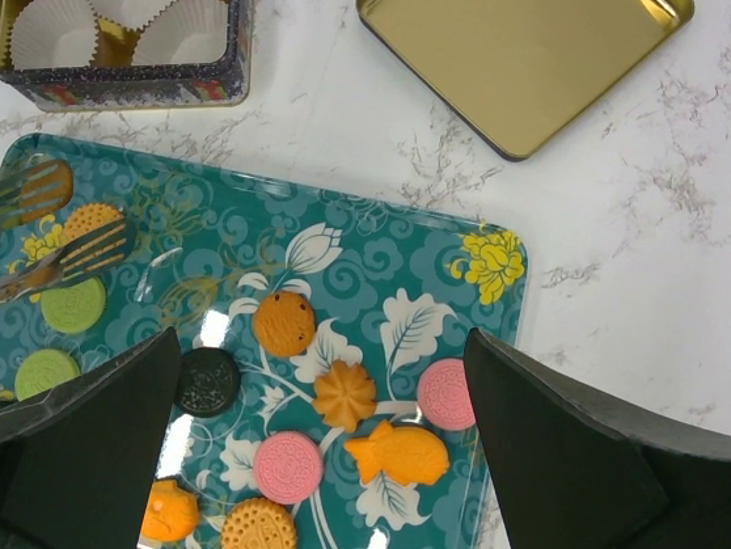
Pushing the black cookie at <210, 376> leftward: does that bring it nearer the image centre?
no
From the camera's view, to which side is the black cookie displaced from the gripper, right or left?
left
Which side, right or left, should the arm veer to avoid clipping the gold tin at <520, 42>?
left
